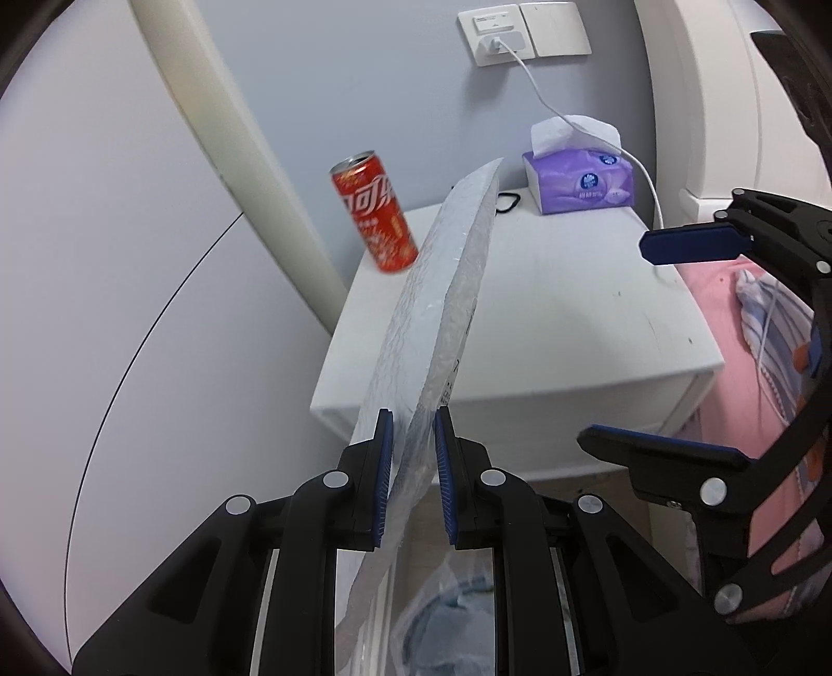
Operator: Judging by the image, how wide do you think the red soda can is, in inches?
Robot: That'd be about 2.0 in.
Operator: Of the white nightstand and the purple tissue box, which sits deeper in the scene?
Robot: The purple tissue box is further away.
